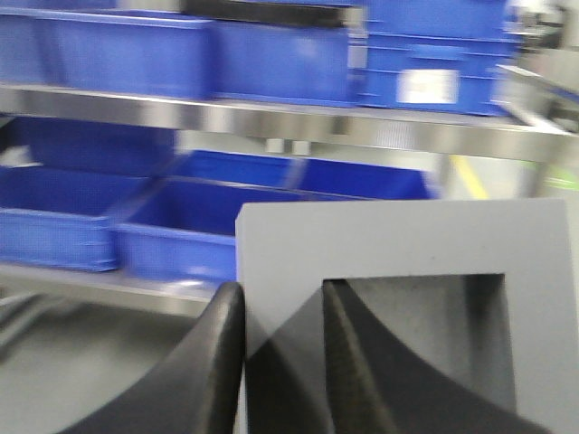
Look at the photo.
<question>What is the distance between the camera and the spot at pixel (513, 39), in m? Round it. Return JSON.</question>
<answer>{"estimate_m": 0.87}</answer>
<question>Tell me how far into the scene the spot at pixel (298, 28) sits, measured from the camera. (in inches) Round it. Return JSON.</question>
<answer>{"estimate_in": 35}</answer>
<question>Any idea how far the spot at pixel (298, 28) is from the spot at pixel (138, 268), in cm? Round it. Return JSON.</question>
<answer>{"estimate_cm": 72}</answer>
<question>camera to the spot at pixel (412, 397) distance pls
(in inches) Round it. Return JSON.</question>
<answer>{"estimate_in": 3}</answer>
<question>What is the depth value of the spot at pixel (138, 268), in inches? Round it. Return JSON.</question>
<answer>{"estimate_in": 46}</answer>
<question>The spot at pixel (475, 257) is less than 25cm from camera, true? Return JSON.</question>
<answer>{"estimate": true}</answer>
